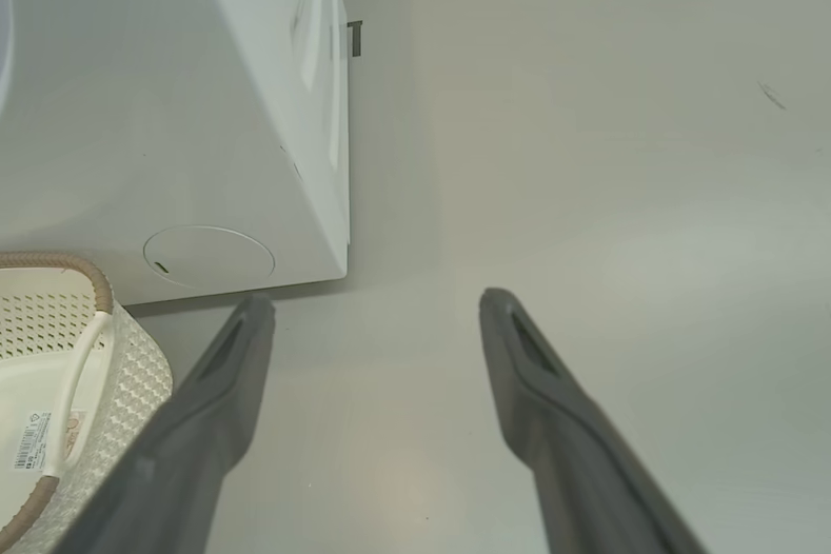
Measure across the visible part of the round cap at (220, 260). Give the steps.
Physical size ≈ 10.9 cm
Opposite edges: (145, 246), (272, 271)
Apparent size = √((272 − 145)² + (271 − 246)²) = 129 px
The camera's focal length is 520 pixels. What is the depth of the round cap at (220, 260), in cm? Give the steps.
Depth = focal length × physical size ÷ apparent size = 520 × 10.9 ÷ 129 = 43.9 cm
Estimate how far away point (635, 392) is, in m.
0.409
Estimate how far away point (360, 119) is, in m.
0.630
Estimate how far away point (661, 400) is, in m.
0.402
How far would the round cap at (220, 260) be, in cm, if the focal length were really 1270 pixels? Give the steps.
Depth = focal length × physical size ÷ apparent size = 1270 × 10.9 ÷ 129 = 107.3 cm
